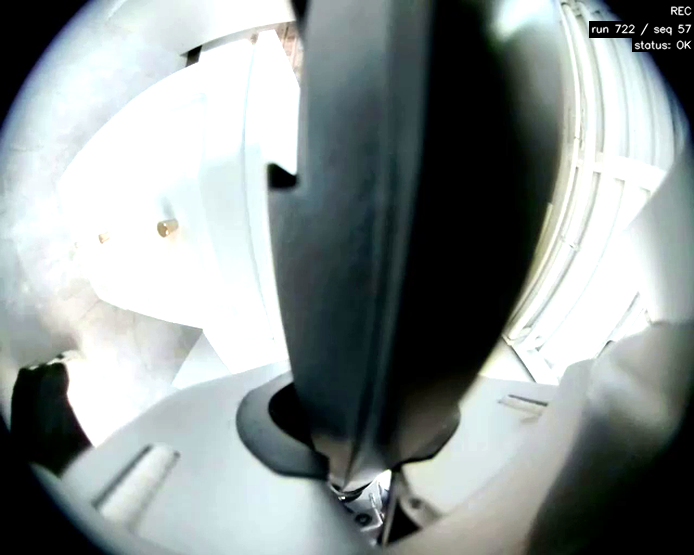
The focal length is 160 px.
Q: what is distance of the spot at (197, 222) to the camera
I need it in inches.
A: 5.9 in
